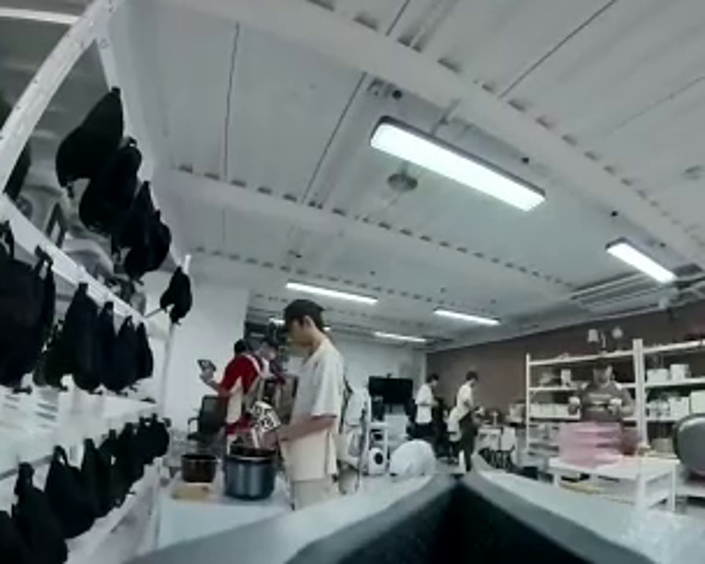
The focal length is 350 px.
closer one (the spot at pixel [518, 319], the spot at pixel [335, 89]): spot at pixel [335, 89]
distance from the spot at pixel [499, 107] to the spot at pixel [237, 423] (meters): 3.1
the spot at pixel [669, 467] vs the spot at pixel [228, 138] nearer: spot at pixel [669, 467]
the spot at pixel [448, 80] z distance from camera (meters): 1.7
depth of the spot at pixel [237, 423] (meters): 2.9
